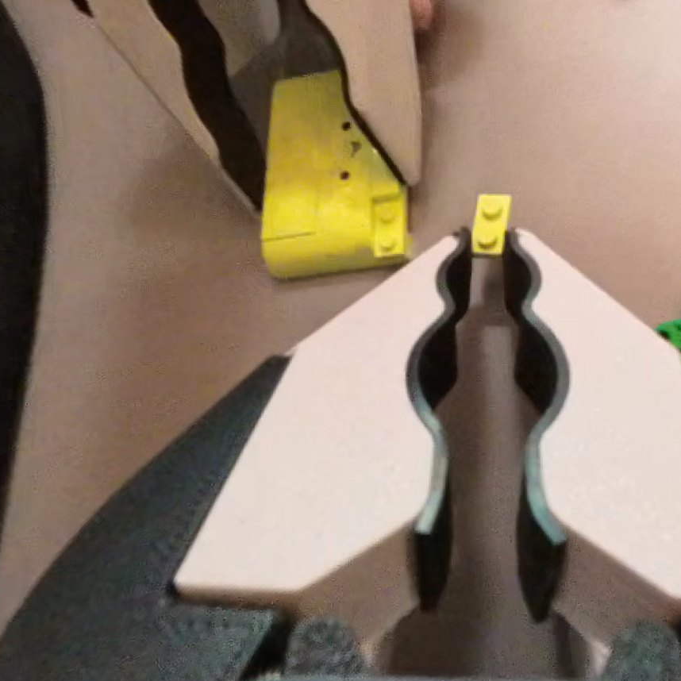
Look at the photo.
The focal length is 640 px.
From where the picture was taken, the point at <286, 249> is about 18.0 centimeters away.
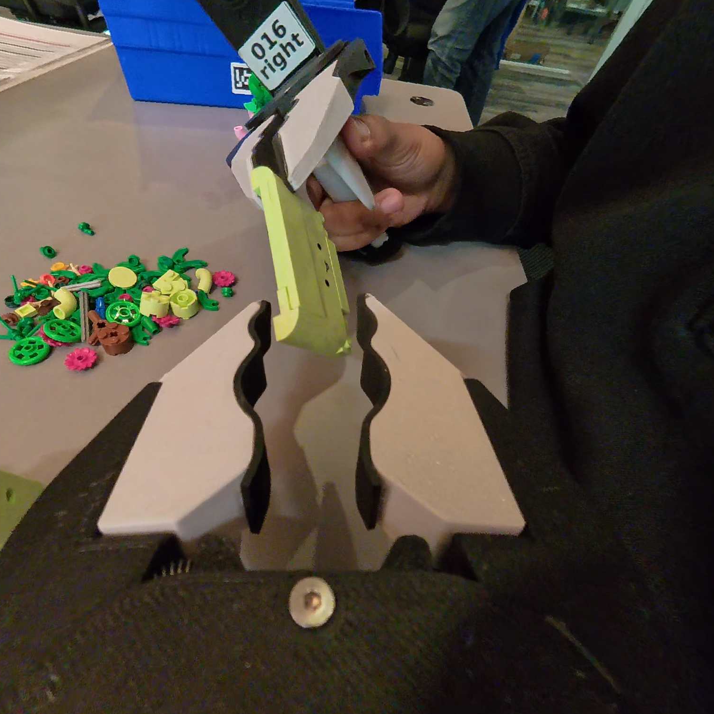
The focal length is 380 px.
From where the picture was taken, the point at <416, 707> is about 4.4 centimeters away.
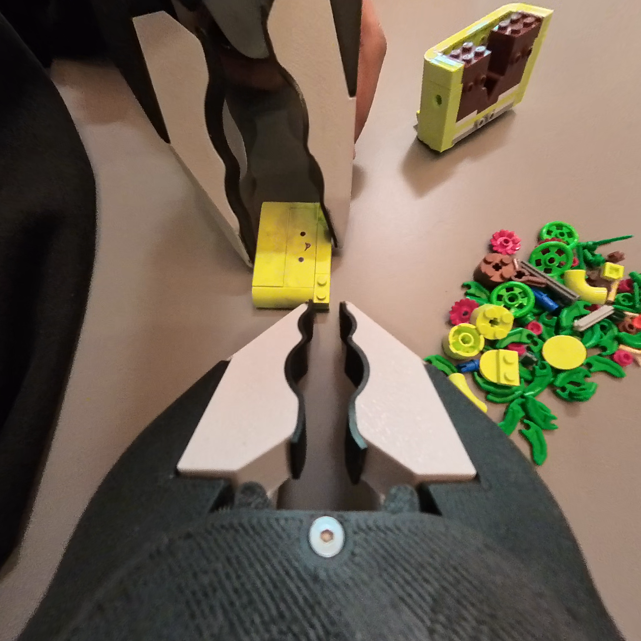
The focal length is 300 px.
From where the picture was taken, the point at <516, 442> is about 13.2 centimeters away.
